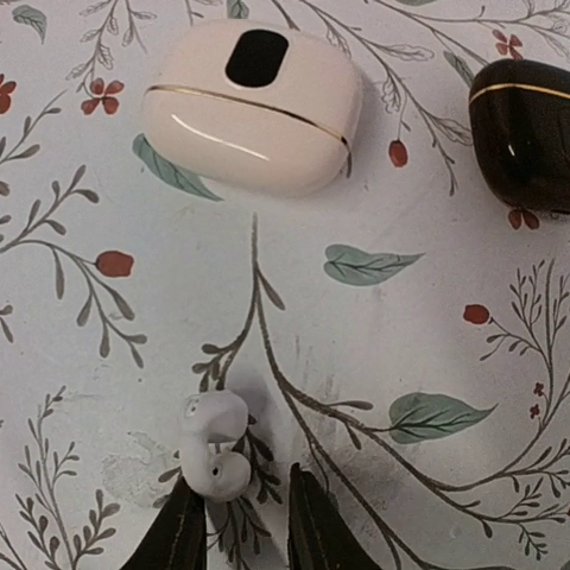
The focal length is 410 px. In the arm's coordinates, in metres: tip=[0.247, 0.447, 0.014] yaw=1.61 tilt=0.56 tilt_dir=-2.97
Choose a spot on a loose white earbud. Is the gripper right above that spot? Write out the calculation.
Loose white earbud: pixel (217, 416)
Going straight down, the gripper lands at: (245, 489)
Offset right in the picture ≈ -0.005 m
Offset up in the picture ≈ 0.021 m
Picture right, in the arm's axes = (cos(yaw), sin(yaw)) = (cos(1.61), sin(1.61)) = (-0.039, 0.999)
Picture up, in the arm's axes = (-sin(yaw), cos(yaw)) = (-0.999, -0.039)
Move = offset right · picture right + offset up · picture up = -0.005 · (-0.039, 0.999) + 0.021 · (-0.999, -0.039) = (-0.021, -0.006) m
Target = tip + move = (0.247, 0.447) + (-0.021, -0.006) = (0.226, 0.441) m
Distance to move = √((-0.021)² + (-0.006)²) = 0.022 m
Lined up (within 0.02 m)? 0.022 ≥ 0.02, so no
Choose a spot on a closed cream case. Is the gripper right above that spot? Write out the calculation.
Closed cream case: pixel (252, 107)
Going straight down, the gripper lands at: (245, 489)
Offset right in the picture ≈ 0.005 m
Offset up in the picture ≈ 0.089 m
Picture right, in the arm's axes = (cos(yaw), sin(yaw)) = (cos(1.61), sin(1.61)) = (-0.039, 0.999)
Picture up, in the arm's axes = (-sin(yaw), cos(yaw)) = (-0.999, -0.039)
Move = offset right · picture right + offset up · picture up = 0.005 · (-0.039, 0.999) + 0.089 · (-0.999, -0.039) = (-0.089, 0.002) m
Target = tip + move = (0.247, 0.447) + (-0.089, 0.002) = (0.158, 0.449) m
Distance to move = √((-0.089)² + 0.002²) = 0.089 m
Lined up (within 0.02 m)? 0.089 ≥ 0.02, so no
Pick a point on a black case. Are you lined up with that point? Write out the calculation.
Black case: pixel (546, 133)
Going straight down, the gripper lands at: (245, 489)
Offset right in the picture ≈ 0.082 m
Offset up in the picture ≈ 0.087 m
Picture right, in the arm's axes = (cos(yaw), sin(yaw)) = (cos(1.61), sin(1.61)) = (-0.039, 0.999)
Picture up, in the arm's axes = (-sin(yaw), cos(yaw)) = (-0.999, -0.039)
Move = offset right · picture right + offset up · picture up = 0.082 · (-0.039, 0.999) + 0.087 · (-0.999, -0.039) = (-0.090, 0.079) m
Target = tip + move = (0.247, 0.447) + (-0.090, 0.079) = (0.157, 0.526) m
Distance to move = √((-0.090)² + 0.079²) = 0.120 m
Lined up (within 0.02 m)? 0.120 ≥ 0.02, so no
